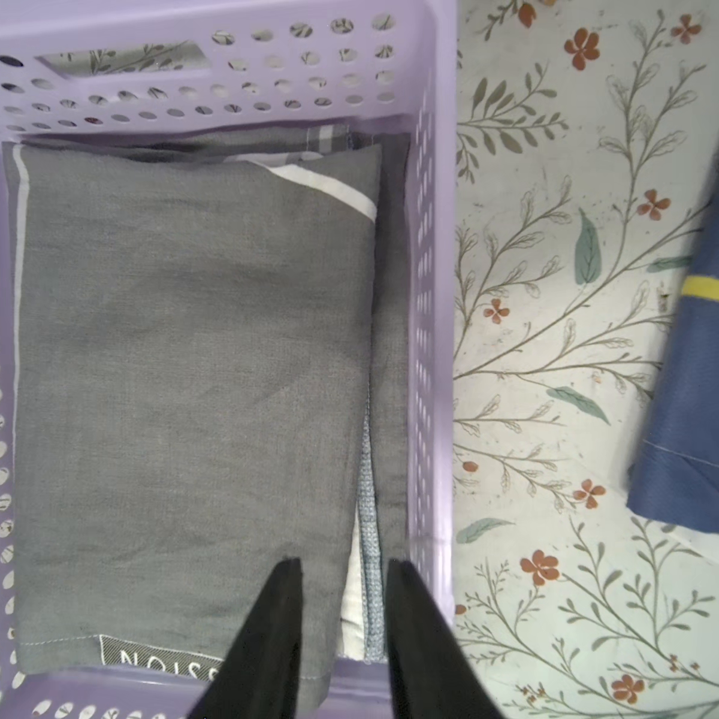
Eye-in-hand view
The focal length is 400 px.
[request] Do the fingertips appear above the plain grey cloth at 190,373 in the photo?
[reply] no
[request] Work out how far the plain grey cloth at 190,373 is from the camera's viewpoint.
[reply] about 7.5 inches
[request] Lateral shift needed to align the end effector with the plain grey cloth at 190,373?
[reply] left: 3.0 inches
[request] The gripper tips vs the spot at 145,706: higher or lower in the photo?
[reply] higher
